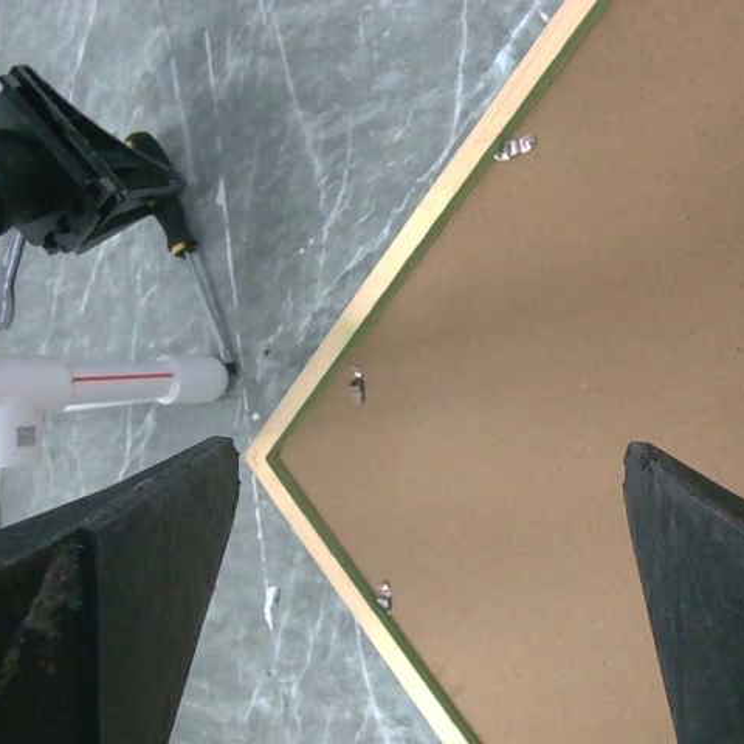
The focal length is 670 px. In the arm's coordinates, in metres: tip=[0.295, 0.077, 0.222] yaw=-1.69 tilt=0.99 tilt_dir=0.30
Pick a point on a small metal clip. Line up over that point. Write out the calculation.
Small metal clip: at (516, 146)
Spot straight below the gripper: (667, 408)
Offset right in the picture ≈ -0.079 m
Offset up in the picture ≈ 0.137 m
Picture right, in the arm's axes = (cos(yaw), sin(yaw)) = (cos(-1.69), sin(-1.69)) = (-0.119, -0.993)
Picture up, in the arm's axes = (-sin(yaw), cos(yaw)) = (0.993, -0.119)
Move = offset right · picture right + offset up · picture up = -0.079 · (-0.119, -0.993) + 0.137 · (0.993, -0.119) = (0.145, 0.062) m
Target = tip + move = (0.295, 0.077) + (0.145, 0.062) = (0.440, 0.139) m
Distance to move = √(0.145² + 0.062²) = 0.158 m
Lined up before the move (within 0.02 m)? 0.158 ≥ 0.02, so no
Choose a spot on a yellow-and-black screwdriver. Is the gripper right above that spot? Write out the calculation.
Yellow-and-black screwdriver: at (169, 216)
Spot straight below the gripper: (667, 408)
Offset right in the picture ≈ -0.359 m
Offset up in the picture ≈ 0.131 m
Picture right, in the arm's axes = (cos(yaw), sin(yaw)) = (cos(-1.69), sin(-1.69)) = (-0.119, -0.993)
Picture up, in the arm's axes = (-sin(yaw), cos(yaw)) = (0.993, -0.119)
Move = offset right · picture right + offset up · picture up = -0.359 · (-0.119, -0.993) + 0.131 · (0.993, -0.119) = (0.173, 0.341) m
Target = tip + move = (0.295, 0.077) + (0.173, 0.341) = (0.468, 0.418) m
Distance to move = √(0.173² + 0.341²) = 0.382 m
Lined up (within 0.02 m)? 0.382 ≥ 0.02, so no
